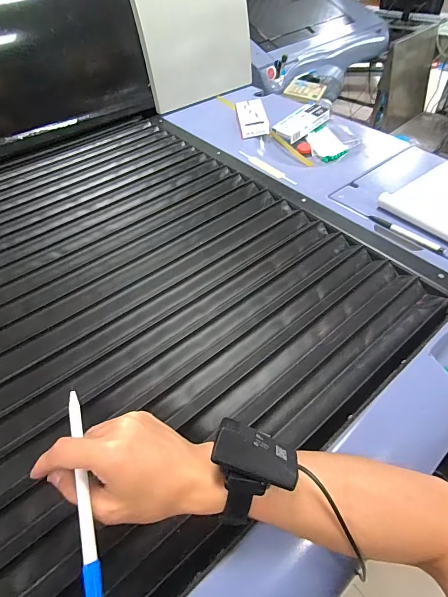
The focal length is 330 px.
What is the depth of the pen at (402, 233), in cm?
56.7
